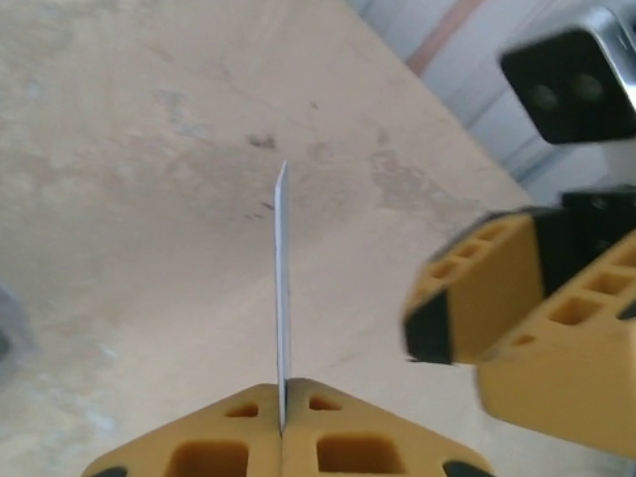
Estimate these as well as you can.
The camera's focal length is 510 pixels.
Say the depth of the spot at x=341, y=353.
39.4 cm
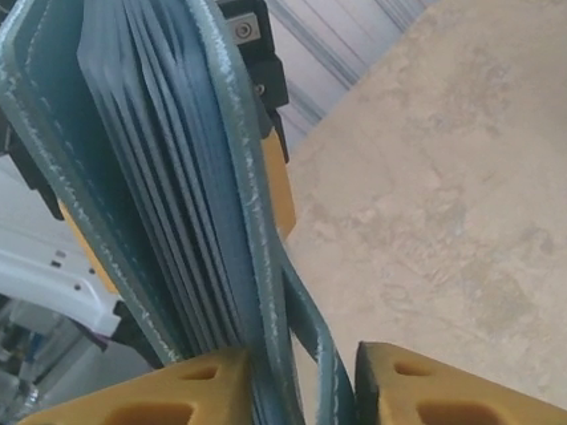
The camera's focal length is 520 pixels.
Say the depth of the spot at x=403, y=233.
48.7 cm
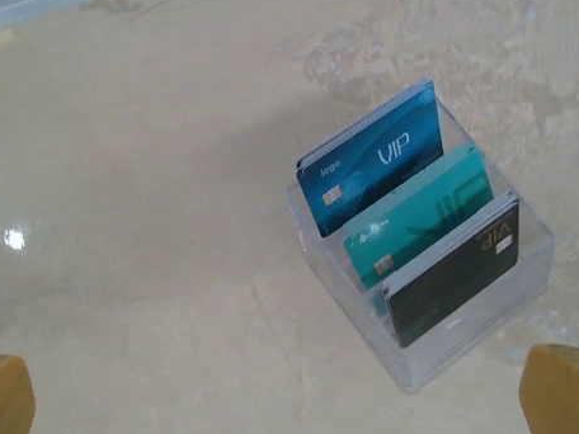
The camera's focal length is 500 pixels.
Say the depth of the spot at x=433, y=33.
37.1 cm
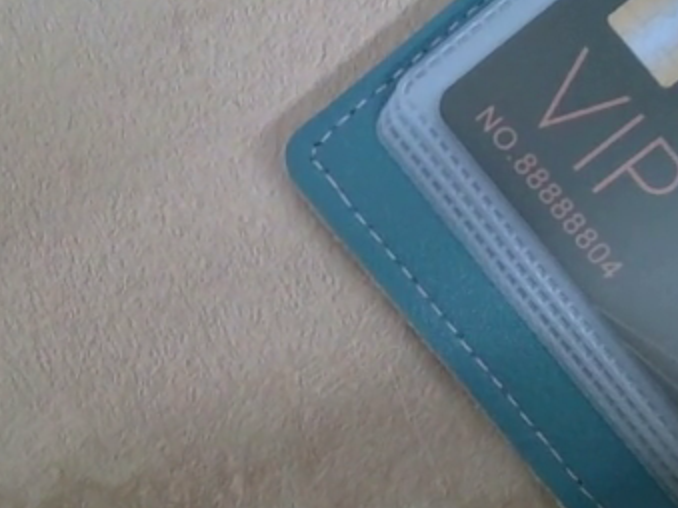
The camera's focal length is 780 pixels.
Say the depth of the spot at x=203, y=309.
10.6 cm
